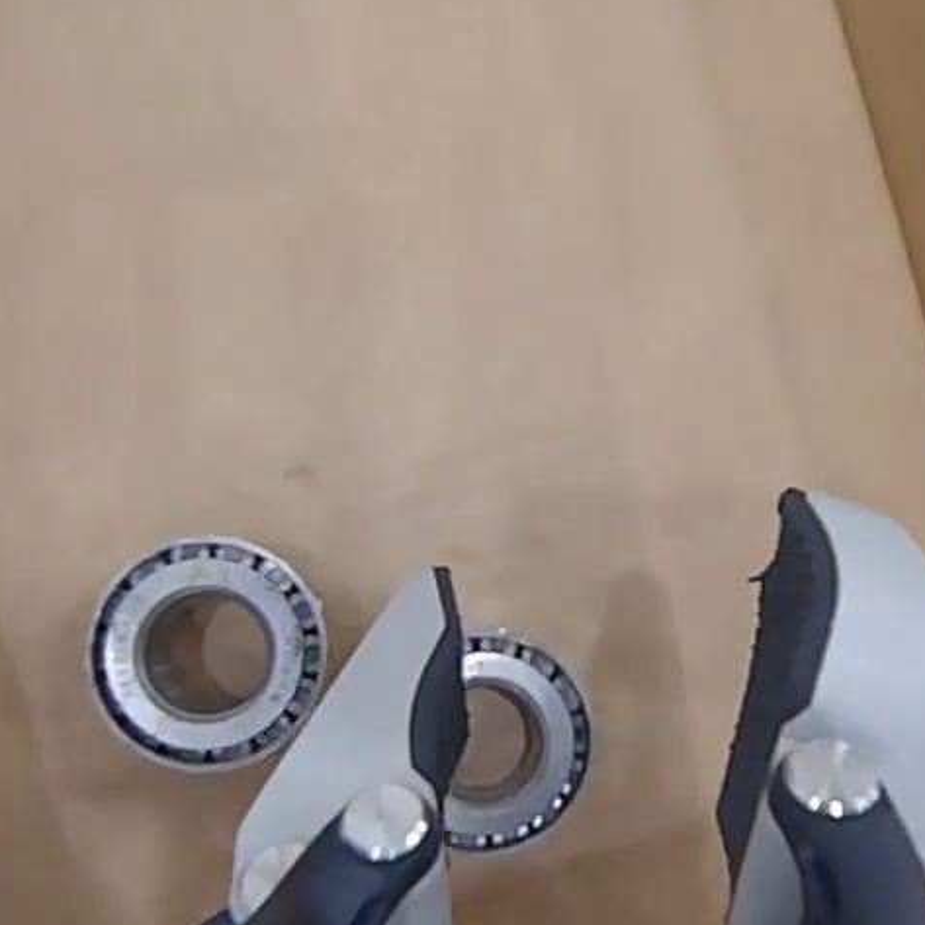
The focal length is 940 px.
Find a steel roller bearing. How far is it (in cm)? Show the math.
Location: (161, 701)
Edges: (88, 653), (325, 653)
Span in the image = 325 - 88 = 237 px
Physical span ≈ 3.7 cm
Depth = focal length × physical span / span in the image = 940 × 3.7 / 237 = 14.7 cm
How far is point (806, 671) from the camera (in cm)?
9.6
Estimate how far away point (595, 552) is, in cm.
17.2
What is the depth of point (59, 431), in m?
0.162
